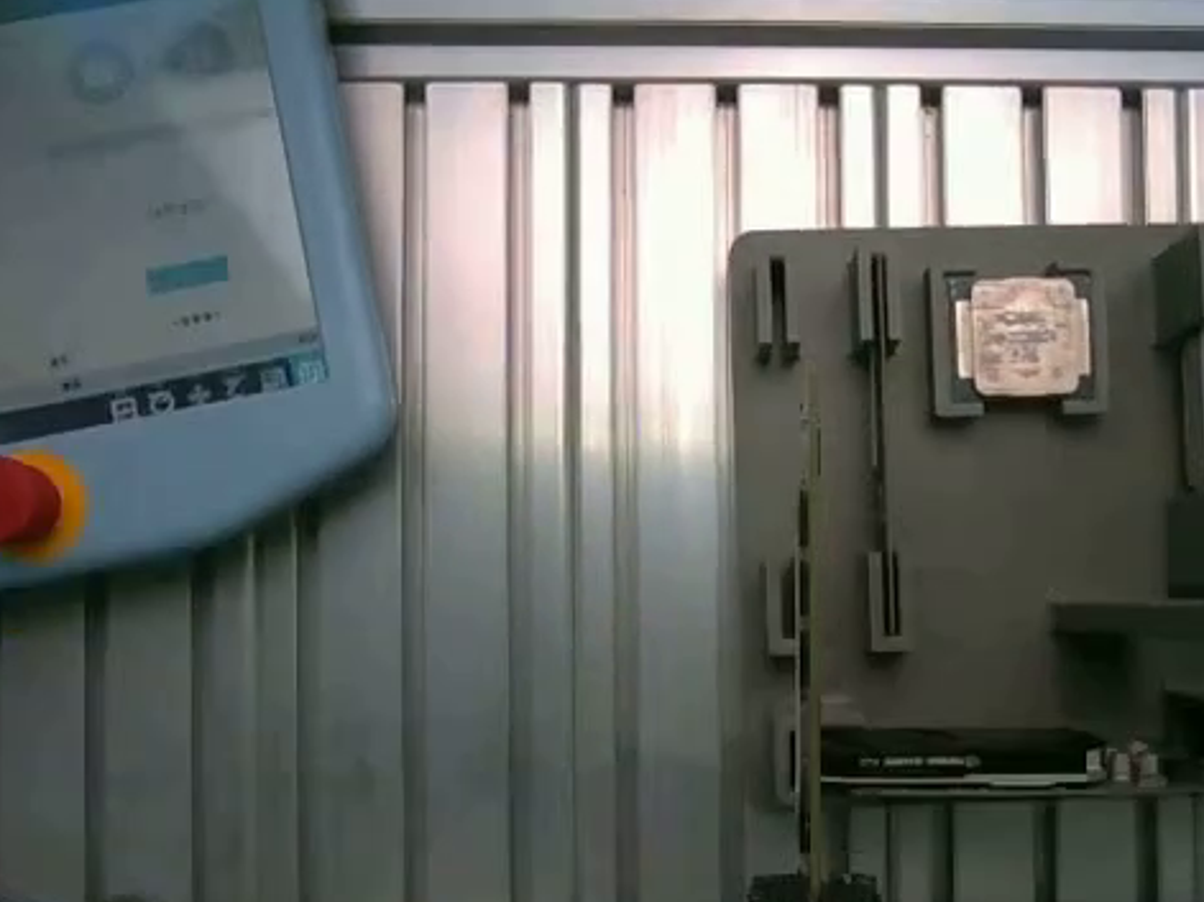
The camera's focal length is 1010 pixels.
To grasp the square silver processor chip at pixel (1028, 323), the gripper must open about 4.2cm.
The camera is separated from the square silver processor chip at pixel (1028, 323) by 36.4cm.
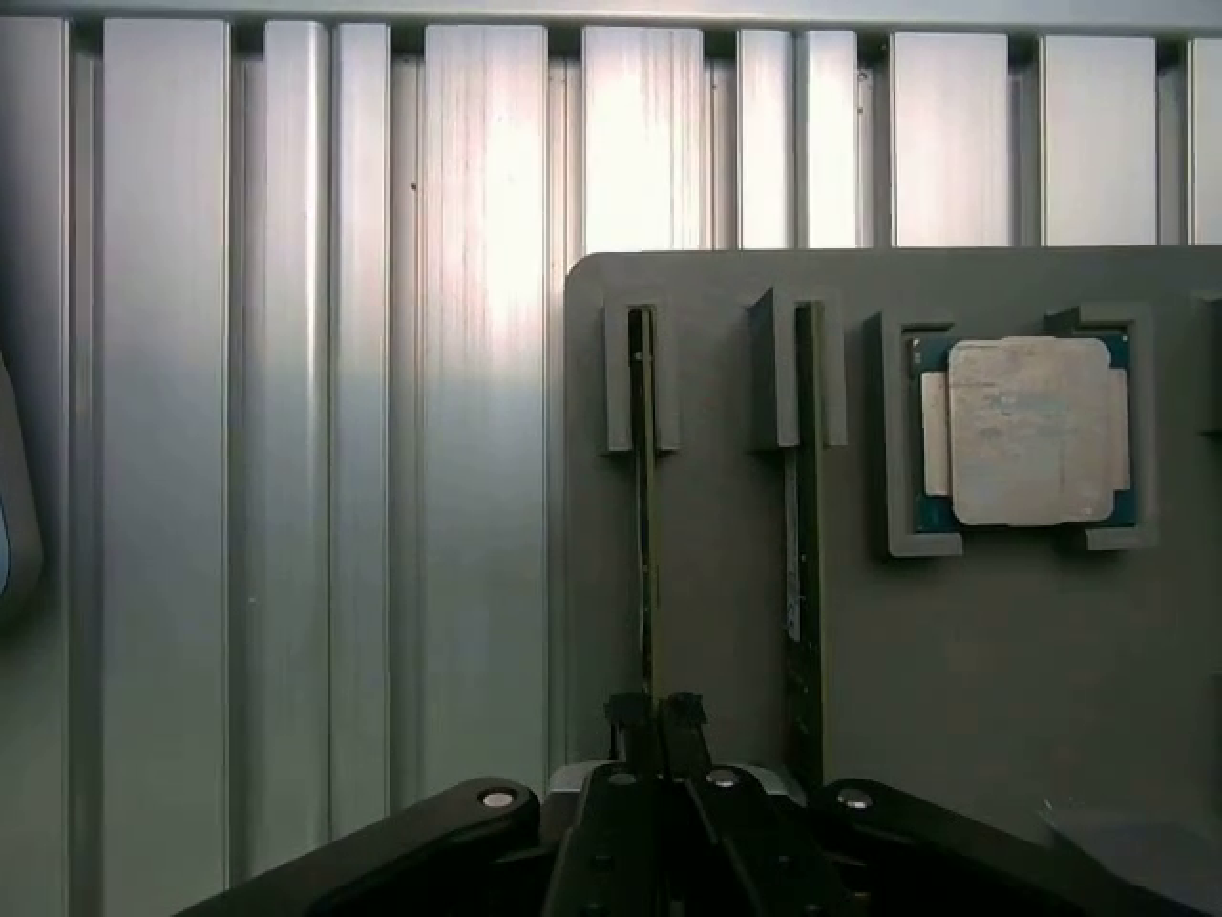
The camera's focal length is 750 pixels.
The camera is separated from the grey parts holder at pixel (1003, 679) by 18.2cm.
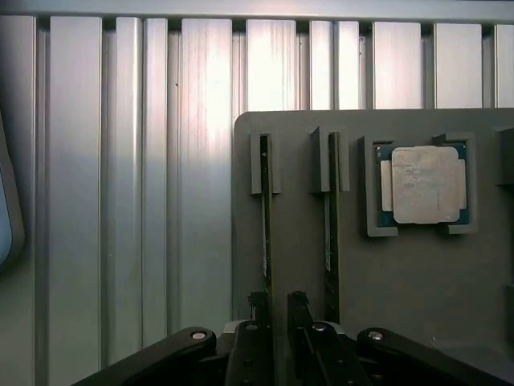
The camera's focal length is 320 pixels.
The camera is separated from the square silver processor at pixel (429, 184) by 17.6cm.
